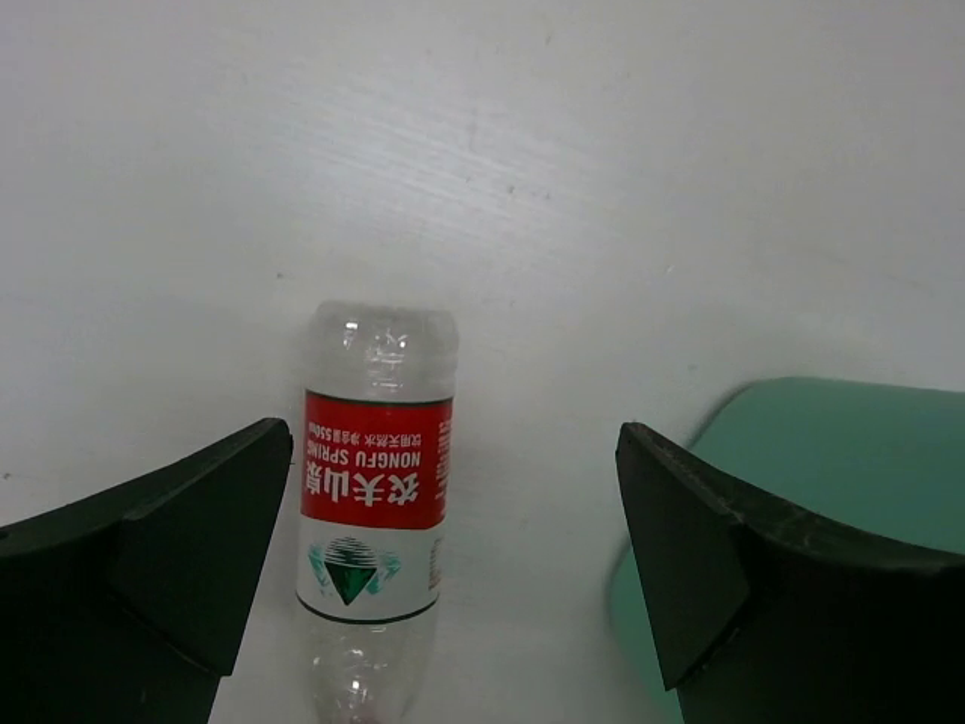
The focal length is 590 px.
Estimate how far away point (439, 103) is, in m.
0.272
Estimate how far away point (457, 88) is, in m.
0.273
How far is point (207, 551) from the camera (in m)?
0.107
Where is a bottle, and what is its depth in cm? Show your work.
Location: (380, 388)
Edges: (302, 510), (441, 521)
Apparent size = √((441 − 302)² + (521 − 510)²) = 139 px
Actual size ≈ 5.6 cm
Distance = focal length × actual size / apparent size = 590 × 5.6 / 139 = 23.8 cm
